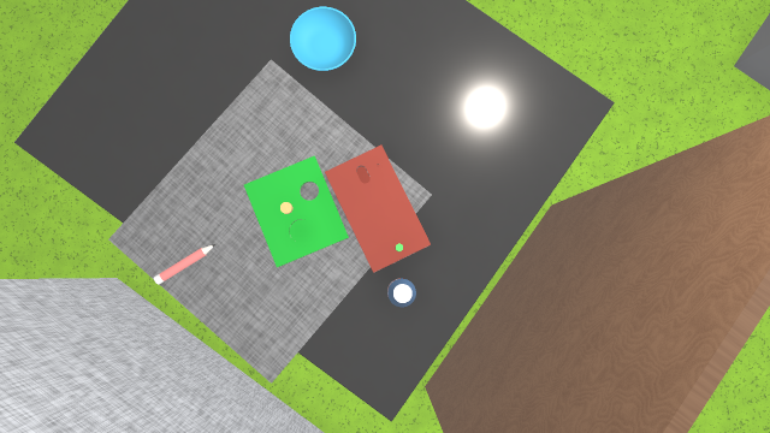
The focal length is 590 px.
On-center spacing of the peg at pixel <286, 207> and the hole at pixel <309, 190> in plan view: 0.05 m
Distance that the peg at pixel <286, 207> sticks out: 0.01 m
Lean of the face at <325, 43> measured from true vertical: 90 degrees
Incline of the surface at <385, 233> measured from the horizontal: 0 degrees
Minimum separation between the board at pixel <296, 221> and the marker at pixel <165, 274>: 0.08 m
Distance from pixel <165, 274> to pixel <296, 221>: 0.24 m
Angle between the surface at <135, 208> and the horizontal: 2 degrees
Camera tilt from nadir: 6 degrees
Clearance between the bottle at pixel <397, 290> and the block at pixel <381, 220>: 0.03 m
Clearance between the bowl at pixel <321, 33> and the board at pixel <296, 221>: 0.15 m
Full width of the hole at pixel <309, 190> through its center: 0.03 m
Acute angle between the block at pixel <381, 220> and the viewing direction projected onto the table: 31 degrees
